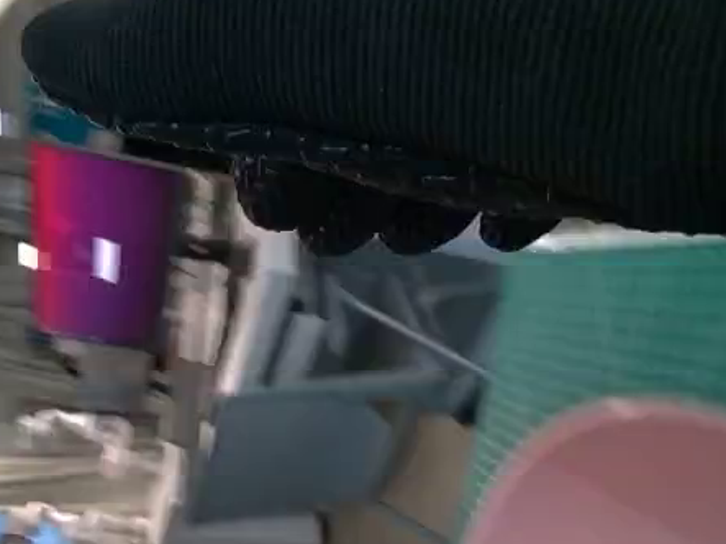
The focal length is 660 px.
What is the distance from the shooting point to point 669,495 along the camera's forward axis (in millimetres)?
236

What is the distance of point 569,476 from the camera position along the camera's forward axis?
0.253 metres

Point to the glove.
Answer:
[469, 72]

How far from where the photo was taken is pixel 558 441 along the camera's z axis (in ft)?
0.806

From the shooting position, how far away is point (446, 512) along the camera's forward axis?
5.006ft

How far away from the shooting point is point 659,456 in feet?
0.747
